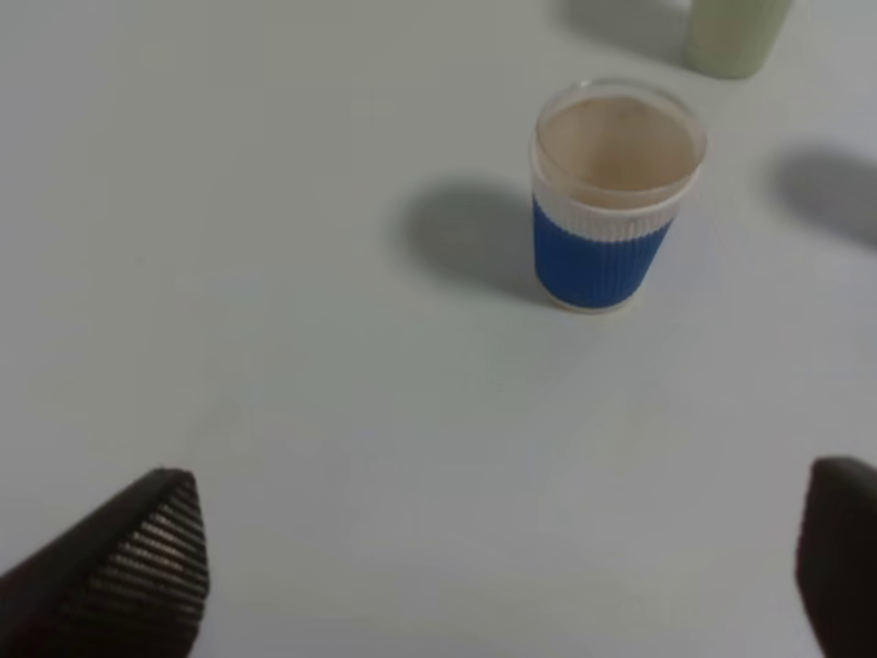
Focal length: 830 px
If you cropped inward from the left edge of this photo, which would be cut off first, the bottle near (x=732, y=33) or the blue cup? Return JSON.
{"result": "the blue cup"}
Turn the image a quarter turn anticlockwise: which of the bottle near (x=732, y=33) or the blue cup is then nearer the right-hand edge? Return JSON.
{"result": "the blue cup"}
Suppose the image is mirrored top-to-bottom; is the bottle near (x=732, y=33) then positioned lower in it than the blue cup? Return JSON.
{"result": "yes"}
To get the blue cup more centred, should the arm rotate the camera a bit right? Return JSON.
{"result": "yes"}
